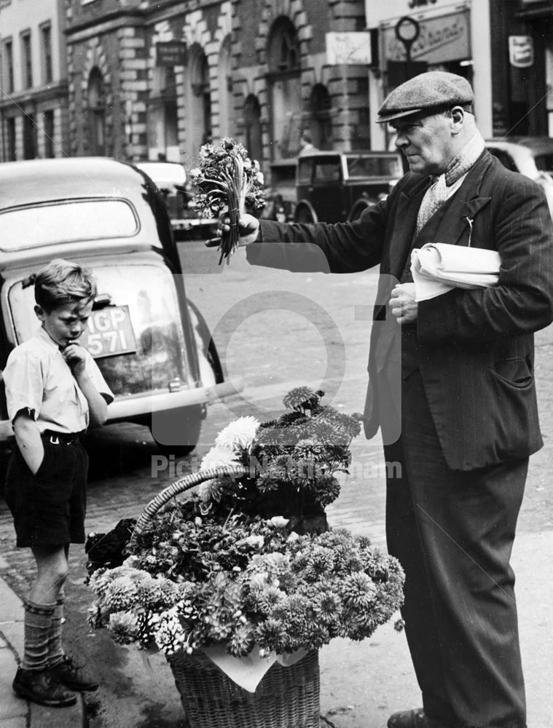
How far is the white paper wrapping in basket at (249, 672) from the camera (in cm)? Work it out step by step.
Endpoints: (203, 652), (306, 655)
Actual size ≈ 28.1 cm
Size in the image = sqrt((306 - 203)^2 + (655 - 652)^2) = 103 px
Focal length ≈ 1060 px
Distance = focal length * actual size / size in the image = 1060 * 28.1 / 103 = 289.2 cm
